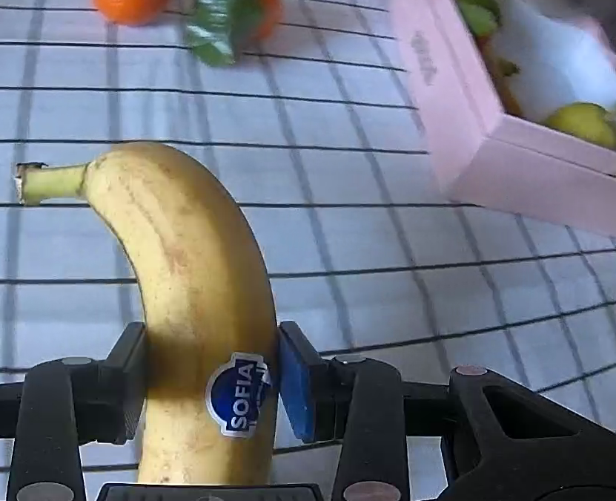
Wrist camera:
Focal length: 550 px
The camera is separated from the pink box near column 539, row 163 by 294mm.
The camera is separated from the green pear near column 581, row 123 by 320mm.
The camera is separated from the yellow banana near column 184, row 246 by 146mm.
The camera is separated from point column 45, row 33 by 282mm.
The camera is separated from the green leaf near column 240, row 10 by 291mm.
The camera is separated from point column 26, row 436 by 68mm.
